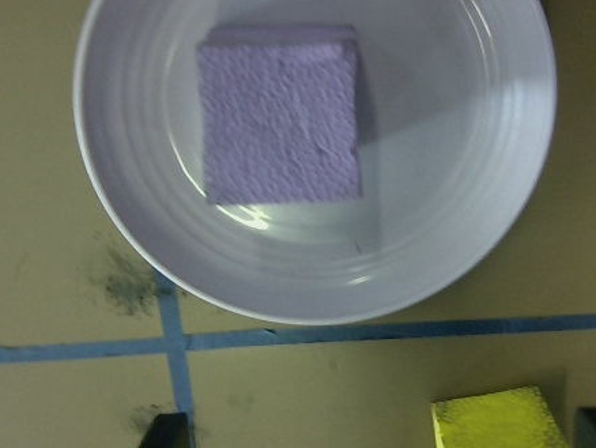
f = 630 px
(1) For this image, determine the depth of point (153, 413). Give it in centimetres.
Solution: 35.7
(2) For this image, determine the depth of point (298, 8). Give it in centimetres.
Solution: 26.3
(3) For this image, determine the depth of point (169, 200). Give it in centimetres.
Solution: 29.2
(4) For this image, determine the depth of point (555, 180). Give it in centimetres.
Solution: 29.8
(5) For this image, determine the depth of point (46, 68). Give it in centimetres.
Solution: 28.0
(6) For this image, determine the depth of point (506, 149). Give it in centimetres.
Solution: 27.5
